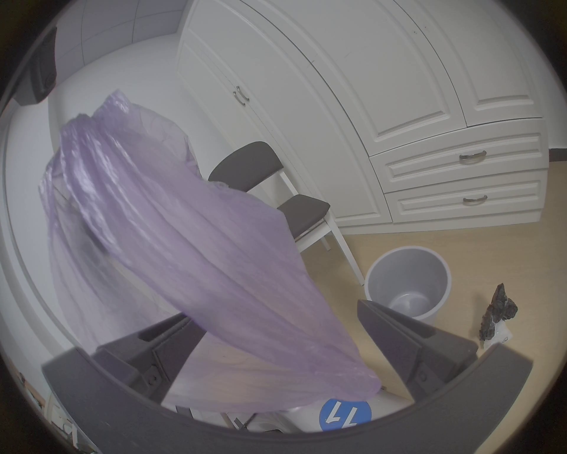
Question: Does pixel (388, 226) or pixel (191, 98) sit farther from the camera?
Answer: pixel (191, 98)

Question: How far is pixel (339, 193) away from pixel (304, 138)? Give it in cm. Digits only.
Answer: 34

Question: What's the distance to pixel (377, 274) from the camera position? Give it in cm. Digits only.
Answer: 42

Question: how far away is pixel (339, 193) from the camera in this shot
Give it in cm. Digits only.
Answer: 78

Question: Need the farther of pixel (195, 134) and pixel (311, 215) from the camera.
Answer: pixel (195, 134)

